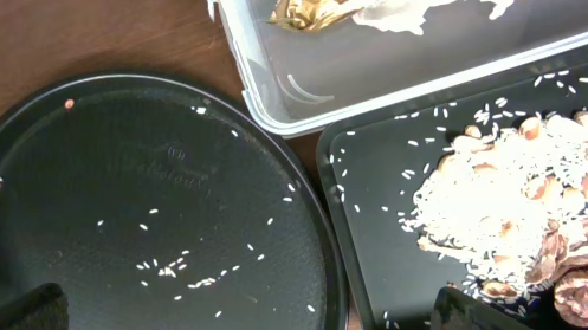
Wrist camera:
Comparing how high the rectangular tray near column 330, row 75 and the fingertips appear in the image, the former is higher.
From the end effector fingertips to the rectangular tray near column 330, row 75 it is 228 millimeters.
